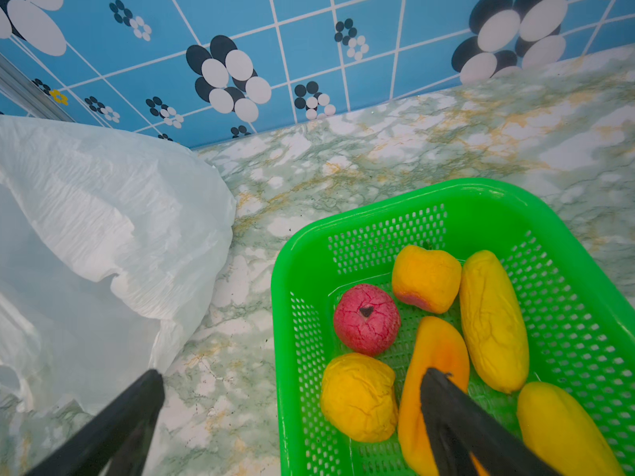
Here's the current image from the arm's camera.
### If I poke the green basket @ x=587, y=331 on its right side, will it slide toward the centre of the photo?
yes

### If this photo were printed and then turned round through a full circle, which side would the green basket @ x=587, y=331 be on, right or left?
right

